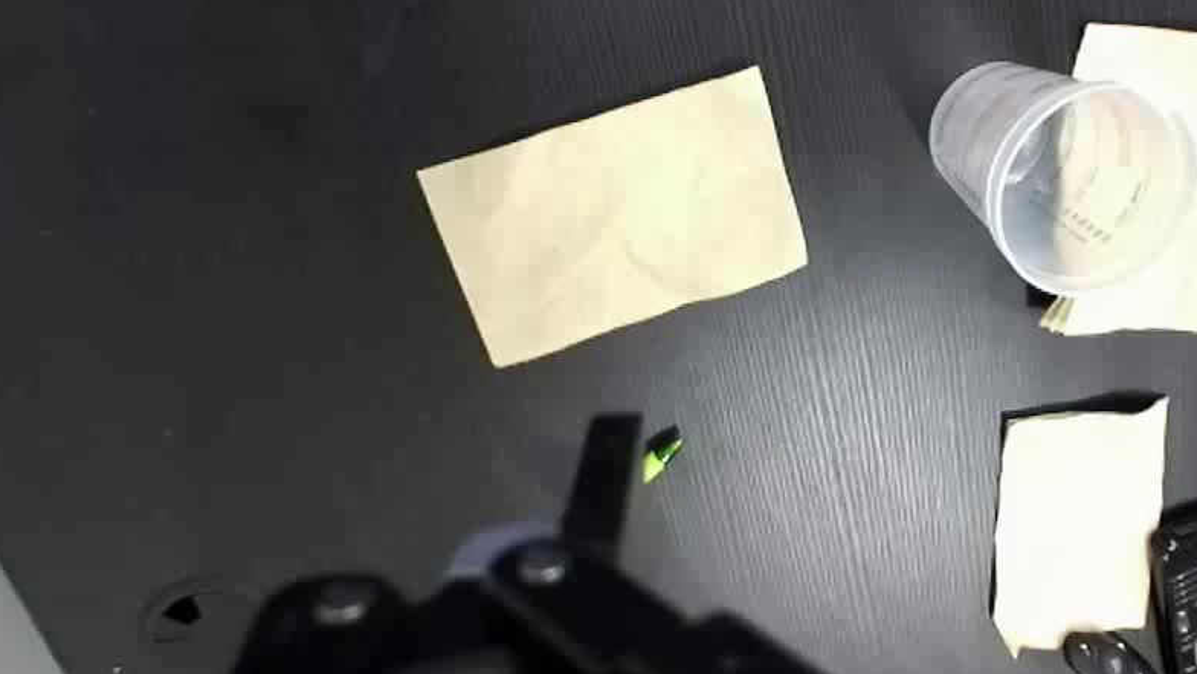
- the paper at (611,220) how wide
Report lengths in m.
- 0.104 m
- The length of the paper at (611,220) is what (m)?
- 0.166 m
